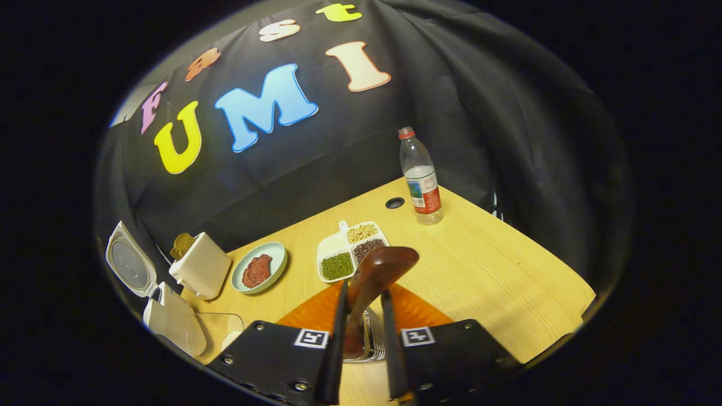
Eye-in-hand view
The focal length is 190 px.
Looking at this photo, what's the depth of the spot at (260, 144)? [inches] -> 22 in
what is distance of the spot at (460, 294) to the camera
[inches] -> 8 in
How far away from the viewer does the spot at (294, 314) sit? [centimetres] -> 9 cm
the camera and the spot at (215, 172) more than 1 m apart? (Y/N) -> N
